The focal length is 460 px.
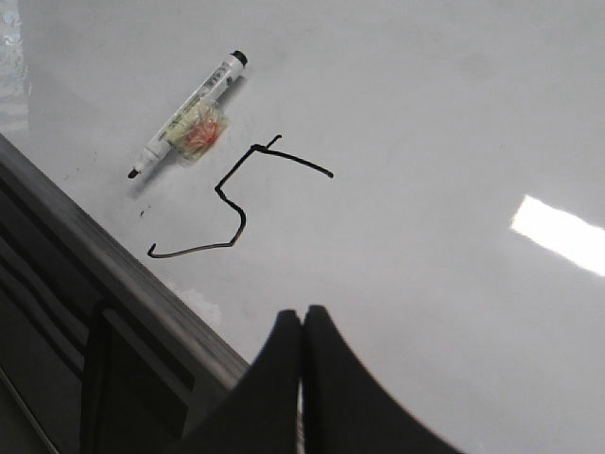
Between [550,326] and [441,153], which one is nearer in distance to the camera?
[550,326]

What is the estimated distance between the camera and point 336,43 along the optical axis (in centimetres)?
37.6

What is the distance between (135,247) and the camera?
0.345m

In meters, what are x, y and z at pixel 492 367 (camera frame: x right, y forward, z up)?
(0.098, 0.245, -0.079)

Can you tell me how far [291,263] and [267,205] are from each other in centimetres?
4.9

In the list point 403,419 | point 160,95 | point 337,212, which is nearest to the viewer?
point 403,419

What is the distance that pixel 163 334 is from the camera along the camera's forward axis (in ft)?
1.019

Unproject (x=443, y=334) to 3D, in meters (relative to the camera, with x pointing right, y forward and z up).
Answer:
(0.077, 0.259, -0.065)

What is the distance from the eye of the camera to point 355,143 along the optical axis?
1.079ft

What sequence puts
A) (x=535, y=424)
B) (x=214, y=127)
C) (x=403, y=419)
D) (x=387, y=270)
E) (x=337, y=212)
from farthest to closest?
(x=214, y=127) > (x=337, y=212) > (x=387, y=270) > (x=535, y=424) > (x=403, y=419)

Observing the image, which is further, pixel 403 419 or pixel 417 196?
pixel 417 196

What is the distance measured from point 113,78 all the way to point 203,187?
17.2 centimetres

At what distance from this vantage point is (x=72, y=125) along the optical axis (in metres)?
0.427

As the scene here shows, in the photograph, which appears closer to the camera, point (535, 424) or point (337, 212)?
point (535, 424)

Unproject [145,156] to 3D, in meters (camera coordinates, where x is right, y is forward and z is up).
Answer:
(-0.127, 0.367, 0.048)

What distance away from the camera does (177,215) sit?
34.8cm

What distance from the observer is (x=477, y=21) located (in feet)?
1.123

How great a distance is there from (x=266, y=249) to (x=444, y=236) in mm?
117

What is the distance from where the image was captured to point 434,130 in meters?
0.314

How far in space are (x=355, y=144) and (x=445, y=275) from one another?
0.113 metres

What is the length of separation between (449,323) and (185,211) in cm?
20.2

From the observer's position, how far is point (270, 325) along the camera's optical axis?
0.967ft

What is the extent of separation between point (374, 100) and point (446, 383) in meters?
0.198
